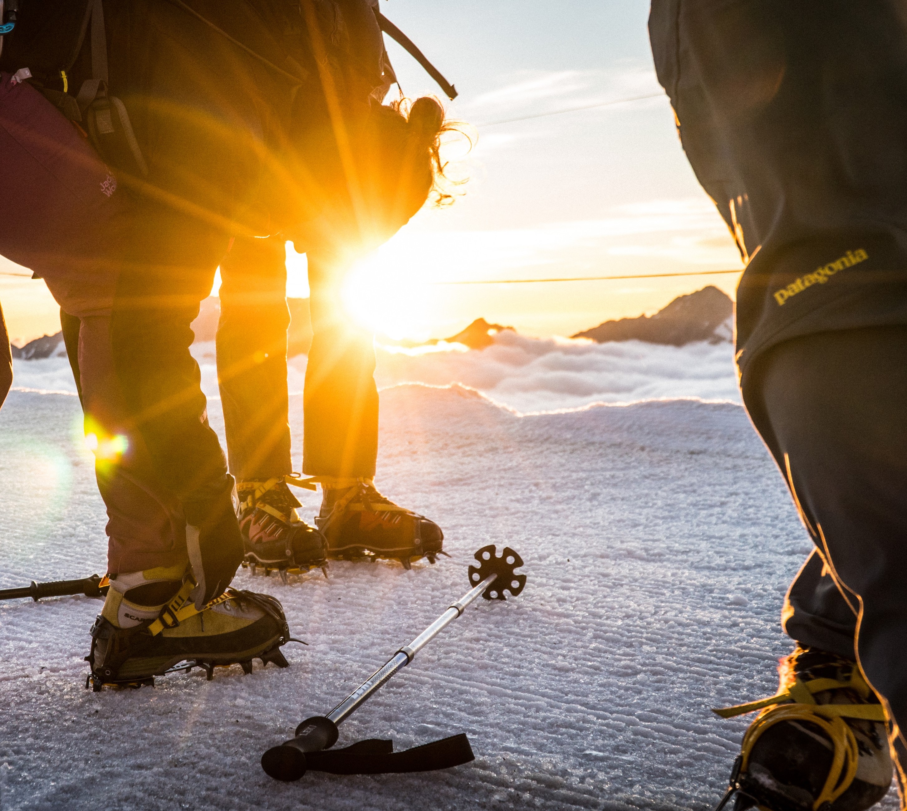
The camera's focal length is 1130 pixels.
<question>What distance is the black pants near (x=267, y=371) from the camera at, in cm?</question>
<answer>261</answer>
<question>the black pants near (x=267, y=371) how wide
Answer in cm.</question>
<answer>36</answer>
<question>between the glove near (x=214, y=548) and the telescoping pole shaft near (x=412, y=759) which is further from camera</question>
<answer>glove</answer>
